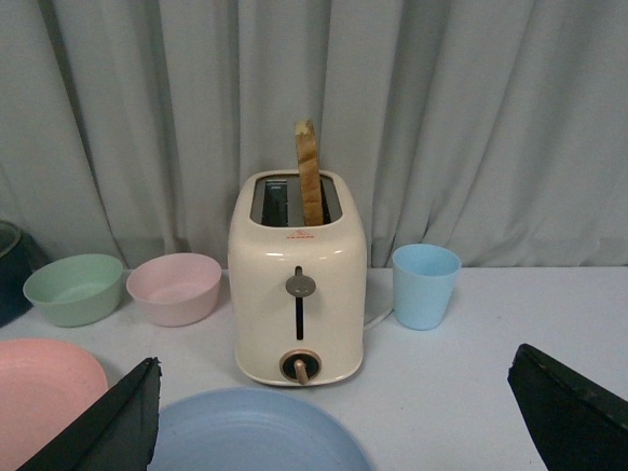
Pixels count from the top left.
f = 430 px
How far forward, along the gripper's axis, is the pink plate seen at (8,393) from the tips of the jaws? 22.6 cm
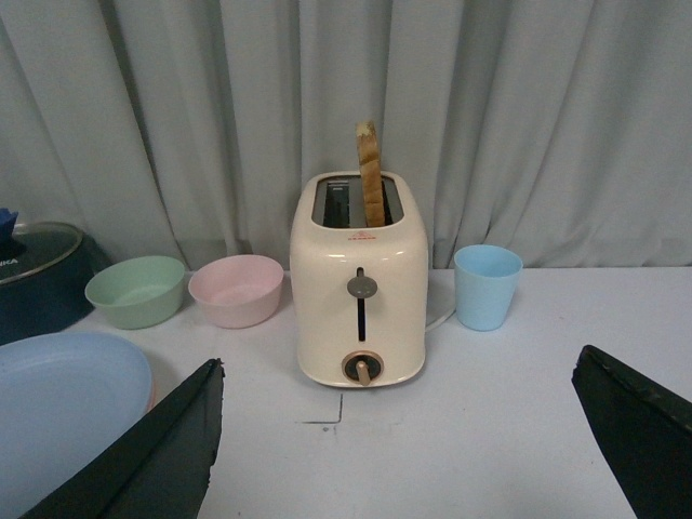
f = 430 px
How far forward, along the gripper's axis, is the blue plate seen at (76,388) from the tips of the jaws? 23.3 cm
